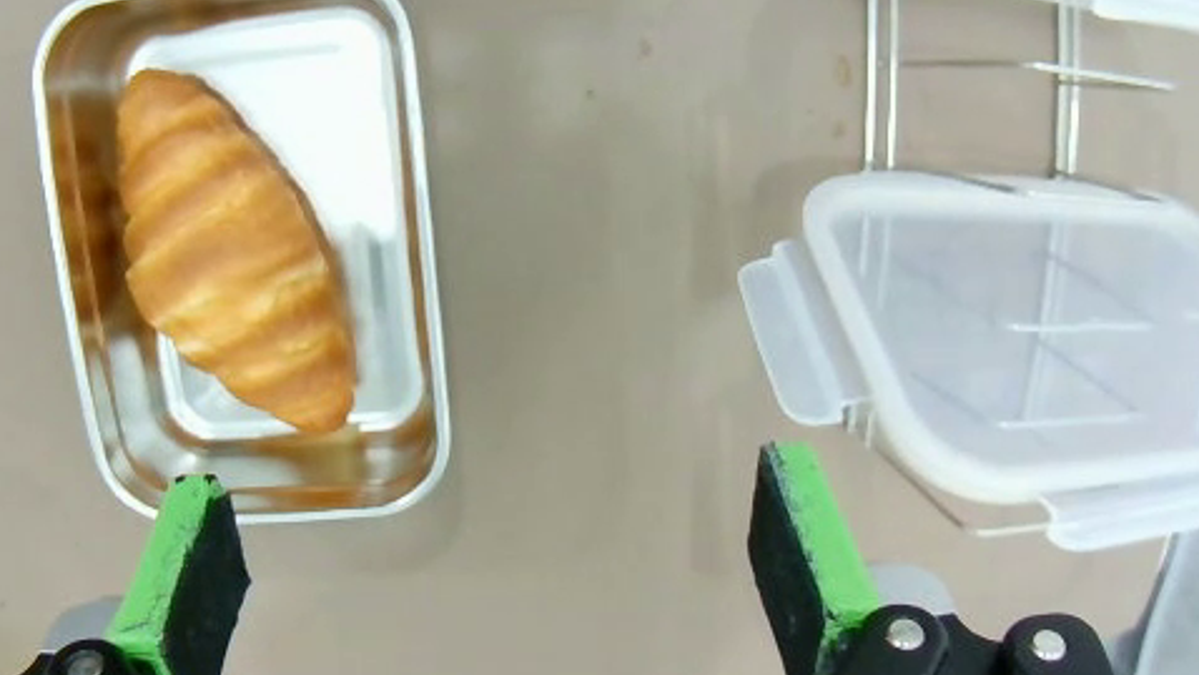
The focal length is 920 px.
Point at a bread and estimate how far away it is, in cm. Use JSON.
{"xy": [234, 274], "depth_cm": 29.5}
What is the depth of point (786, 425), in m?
0.356
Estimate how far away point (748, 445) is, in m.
0.357
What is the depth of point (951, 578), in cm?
37.3
